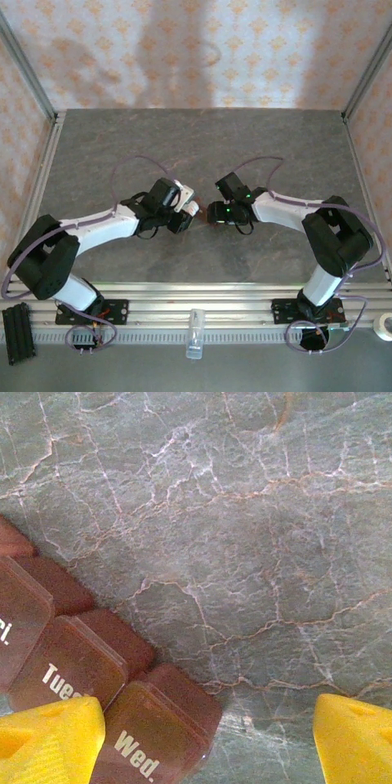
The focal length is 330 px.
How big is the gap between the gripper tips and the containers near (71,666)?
41mm

